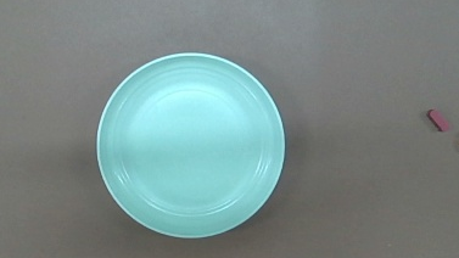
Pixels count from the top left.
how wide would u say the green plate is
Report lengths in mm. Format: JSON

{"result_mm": 198}

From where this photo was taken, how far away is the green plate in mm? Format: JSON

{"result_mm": 514}

